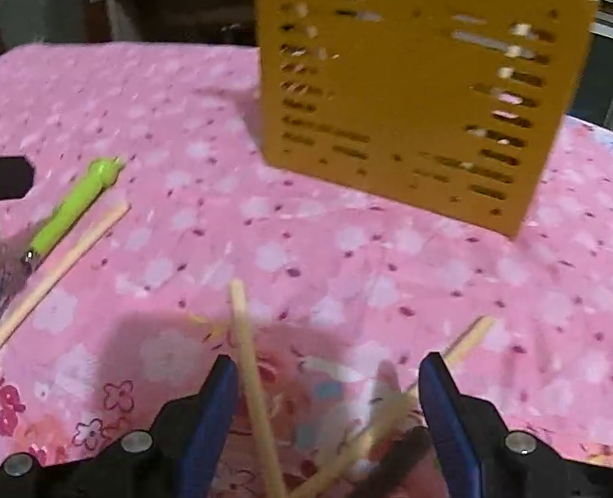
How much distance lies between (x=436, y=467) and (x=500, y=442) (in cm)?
6.0

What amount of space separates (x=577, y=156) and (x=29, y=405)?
360 millimetres

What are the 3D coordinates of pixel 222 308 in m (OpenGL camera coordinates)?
(-0.035, -0.025, -0.171)

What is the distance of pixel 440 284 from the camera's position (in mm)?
179

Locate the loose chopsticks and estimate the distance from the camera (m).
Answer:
[277, 473], 0.124 m

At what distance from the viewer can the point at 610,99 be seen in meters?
1.048

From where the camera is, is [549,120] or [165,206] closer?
[549,120]

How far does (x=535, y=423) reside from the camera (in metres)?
0.132

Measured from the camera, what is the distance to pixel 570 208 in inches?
8.53

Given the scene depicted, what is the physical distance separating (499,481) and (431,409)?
0.116 ft

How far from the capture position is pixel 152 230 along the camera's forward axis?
20.3 cm

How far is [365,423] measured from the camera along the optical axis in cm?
13.7

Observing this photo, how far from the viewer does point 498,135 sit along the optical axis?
17.4 cm

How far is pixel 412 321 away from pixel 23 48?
2.046 feet

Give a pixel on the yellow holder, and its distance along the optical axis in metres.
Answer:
(414, 76), 0.172 metres

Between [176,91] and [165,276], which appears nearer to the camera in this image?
[165,276]

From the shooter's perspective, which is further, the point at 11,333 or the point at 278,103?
the point at 278,103

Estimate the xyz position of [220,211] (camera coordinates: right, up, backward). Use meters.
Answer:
(-0.044, 0.019, -0.212)

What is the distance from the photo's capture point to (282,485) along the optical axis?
121 mm
